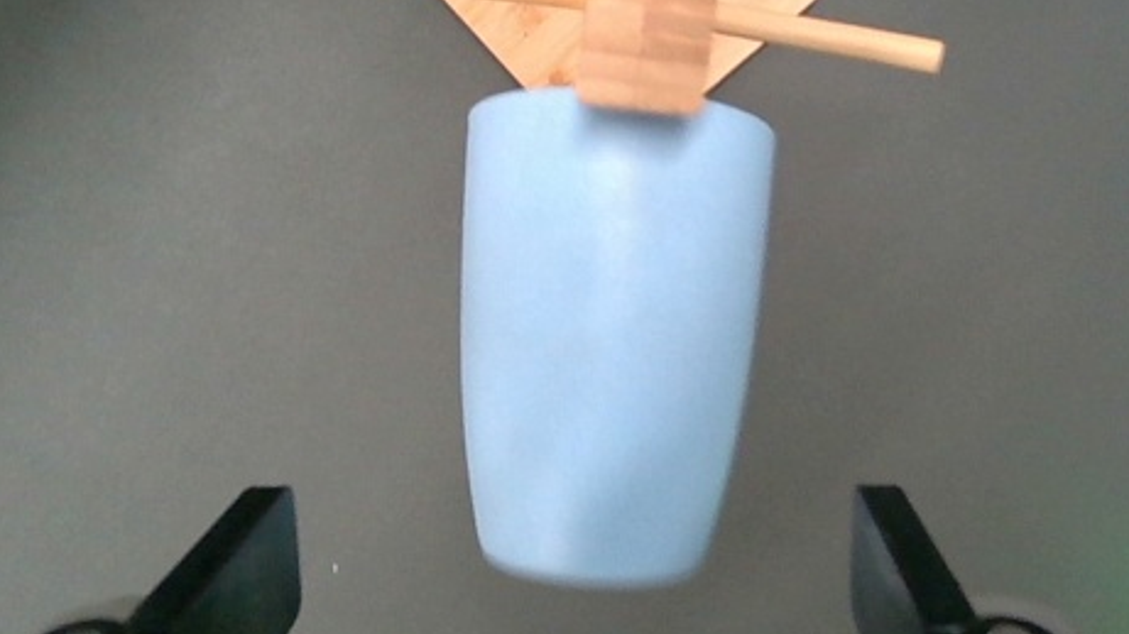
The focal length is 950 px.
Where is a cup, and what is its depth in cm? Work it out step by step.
Pixel: (615, 223)
Edge pixels: (464, 328), (750, 352)
Apparent size = sqrt((750 - 464)^2 + (352 - 328)^2) = 287 px
True size ≈ 6.7 cm
Distance = focal length * true size / apparent size = 950 * 6.7 / 287 = 22.2 cm
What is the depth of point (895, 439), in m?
0.587
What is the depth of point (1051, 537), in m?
0.606
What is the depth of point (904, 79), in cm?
53.1
